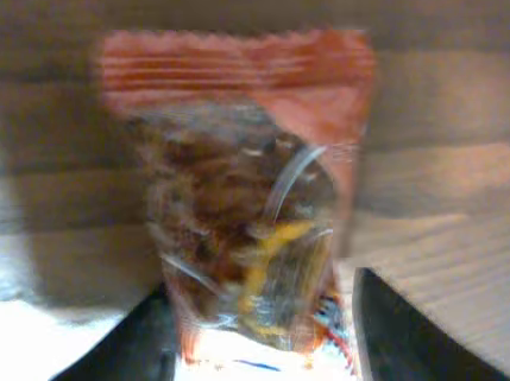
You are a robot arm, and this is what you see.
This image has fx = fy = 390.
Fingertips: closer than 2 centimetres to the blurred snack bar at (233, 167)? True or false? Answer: False
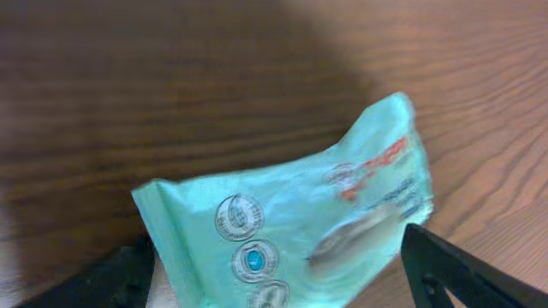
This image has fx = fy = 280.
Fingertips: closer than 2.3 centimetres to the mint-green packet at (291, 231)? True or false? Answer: True
